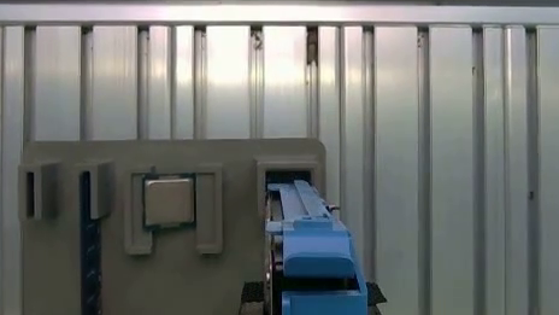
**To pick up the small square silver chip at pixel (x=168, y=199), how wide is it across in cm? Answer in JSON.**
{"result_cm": 3.2}

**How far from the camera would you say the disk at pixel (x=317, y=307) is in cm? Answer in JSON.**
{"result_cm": 12.0}

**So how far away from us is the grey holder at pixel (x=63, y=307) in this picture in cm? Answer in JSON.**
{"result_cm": 32.3}

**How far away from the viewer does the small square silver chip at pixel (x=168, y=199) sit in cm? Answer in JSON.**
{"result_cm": 31.8}

